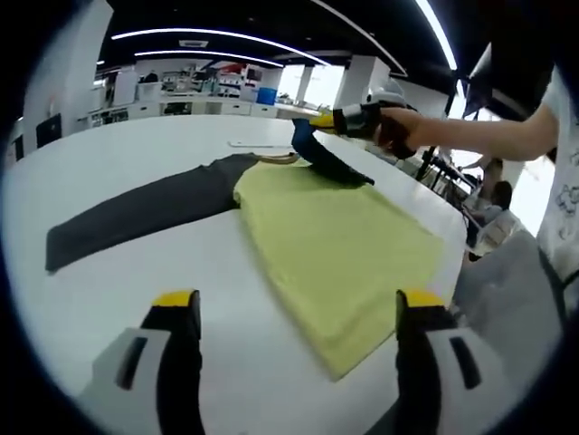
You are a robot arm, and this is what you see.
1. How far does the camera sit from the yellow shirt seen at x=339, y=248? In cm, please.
24.4
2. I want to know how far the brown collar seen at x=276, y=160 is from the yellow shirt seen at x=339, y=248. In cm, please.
27.5
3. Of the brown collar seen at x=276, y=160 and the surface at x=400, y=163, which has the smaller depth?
brown collar seen at x=276, y=160
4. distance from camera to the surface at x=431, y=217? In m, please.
0.437
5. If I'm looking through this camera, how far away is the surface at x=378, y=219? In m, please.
0.335
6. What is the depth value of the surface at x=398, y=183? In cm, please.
59.7
